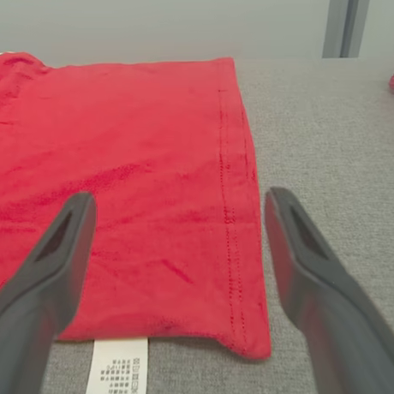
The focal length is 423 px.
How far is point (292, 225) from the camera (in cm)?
9.4
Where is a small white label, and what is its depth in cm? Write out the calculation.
Pixel: (115, 373)
Opposite edges: (90, 373), (147, 375)
Apparent size = √((147 − 90)² + (375 − 373)²) = 57 px
Real size ≈ 2.5 cm
Depth = focal length × real size ÷ apparent size = 423 × 2.5 ÷ 57 = 18.6 cm
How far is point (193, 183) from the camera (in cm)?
26.7
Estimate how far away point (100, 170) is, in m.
0.28
